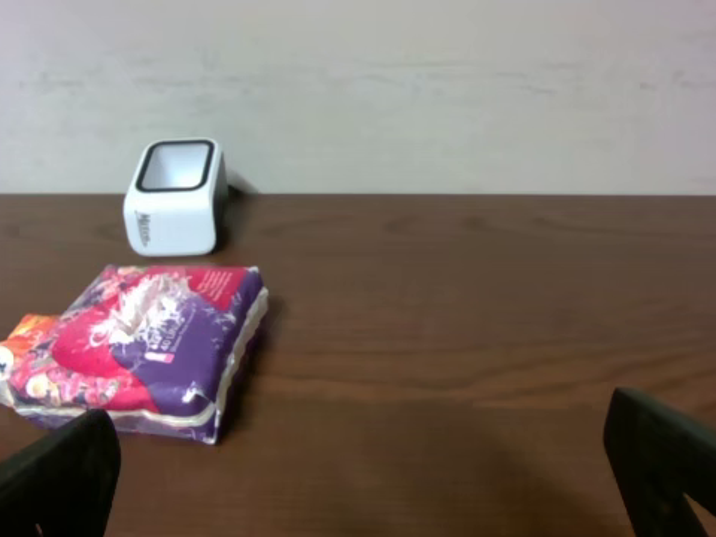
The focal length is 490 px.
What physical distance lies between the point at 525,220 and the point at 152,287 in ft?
1.302

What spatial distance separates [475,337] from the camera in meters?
0.374

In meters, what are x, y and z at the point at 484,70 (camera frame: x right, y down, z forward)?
(0.138, -0.217, 0.531)

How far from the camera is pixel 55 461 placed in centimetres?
7.6

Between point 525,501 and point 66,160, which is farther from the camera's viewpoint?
point 66,160

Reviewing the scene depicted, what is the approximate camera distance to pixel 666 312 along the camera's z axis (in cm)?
39.8

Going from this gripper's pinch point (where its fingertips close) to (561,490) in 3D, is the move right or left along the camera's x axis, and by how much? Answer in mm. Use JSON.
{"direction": "right", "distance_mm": 113}

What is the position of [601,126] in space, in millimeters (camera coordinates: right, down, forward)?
(278, -163, 554)

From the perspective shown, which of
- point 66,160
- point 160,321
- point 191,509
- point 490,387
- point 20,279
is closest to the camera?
point 191,509

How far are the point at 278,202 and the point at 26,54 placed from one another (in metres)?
0.336

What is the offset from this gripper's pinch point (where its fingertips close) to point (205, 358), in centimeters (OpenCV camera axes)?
(-8.8, 1.8, 18.7)

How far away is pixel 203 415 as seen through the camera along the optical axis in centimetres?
27.3

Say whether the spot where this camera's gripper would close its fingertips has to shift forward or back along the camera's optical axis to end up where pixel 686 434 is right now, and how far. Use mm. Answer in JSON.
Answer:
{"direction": "back", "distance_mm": 21}

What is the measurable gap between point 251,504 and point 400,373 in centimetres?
13.2

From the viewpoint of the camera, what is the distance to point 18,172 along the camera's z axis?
0.628 metres

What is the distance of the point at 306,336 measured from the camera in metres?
0.379

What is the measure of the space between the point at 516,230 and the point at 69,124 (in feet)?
1.807

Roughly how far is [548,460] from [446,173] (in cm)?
38.6

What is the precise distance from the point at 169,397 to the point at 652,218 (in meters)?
0.529

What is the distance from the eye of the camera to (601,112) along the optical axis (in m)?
0.546

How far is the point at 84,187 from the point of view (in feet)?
2.073

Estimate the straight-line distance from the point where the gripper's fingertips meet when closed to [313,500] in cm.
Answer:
19.2

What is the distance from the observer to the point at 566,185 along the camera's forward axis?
0.593 metres

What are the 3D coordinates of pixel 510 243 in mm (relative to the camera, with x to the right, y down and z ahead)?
(157, -25, 500)

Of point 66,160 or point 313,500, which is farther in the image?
point 66,160

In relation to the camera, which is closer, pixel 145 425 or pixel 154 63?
pixel 145 425

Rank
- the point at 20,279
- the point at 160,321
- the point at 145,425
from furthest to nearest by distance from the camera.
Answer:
1. the point at 20,279
2. the point at 160,321
3. the point at 145,425
